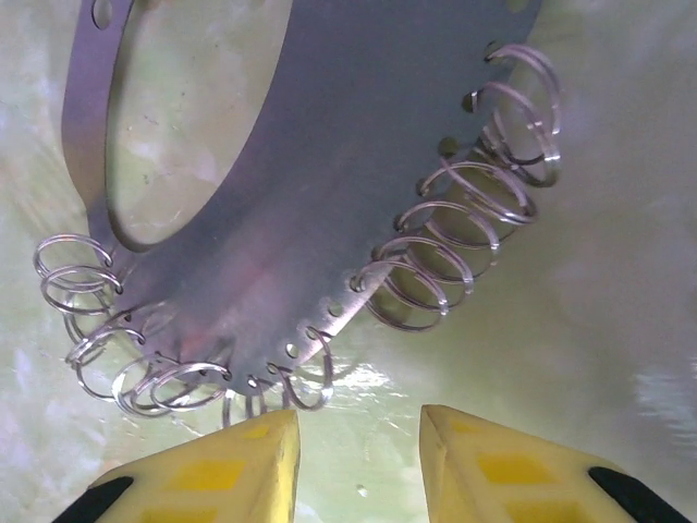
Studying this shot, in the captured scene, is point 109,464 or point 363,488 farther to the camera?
point 109,464

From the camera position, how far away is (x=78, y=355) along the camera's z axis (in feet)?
0.516

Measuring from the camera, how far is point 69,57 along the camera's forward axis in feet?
0.447

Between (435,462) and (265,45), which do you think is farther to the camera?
(265,45)

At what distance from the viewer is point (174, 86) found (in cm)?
12.3

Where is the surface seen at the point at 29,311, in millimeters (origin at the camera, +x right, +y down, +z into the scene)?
(-127, 19, 166)

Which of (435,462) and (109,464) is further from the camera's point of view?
(109,464)

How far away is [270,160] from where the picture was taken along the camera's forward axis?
11.4 cm

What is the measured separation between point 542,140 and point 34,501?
0.809 ft

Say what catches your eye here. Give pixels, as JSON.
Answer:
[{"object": "keyring", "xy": [426, 216]}]

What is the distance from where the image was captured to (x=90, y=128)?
138 millimetres

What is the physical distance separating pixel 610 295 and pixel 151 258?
12.9 cm

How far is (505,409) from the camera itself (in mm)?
104

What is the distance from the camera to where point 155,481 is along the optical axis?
0.063 meters

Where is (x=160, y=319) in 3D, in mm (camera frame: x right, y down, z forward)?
(-62, 19, 138)

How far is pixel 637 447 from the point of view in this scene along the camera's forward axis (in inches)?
3.74

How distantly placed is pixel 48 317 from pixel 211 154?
102 mm

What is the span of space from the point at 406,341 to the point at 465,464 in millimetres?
46
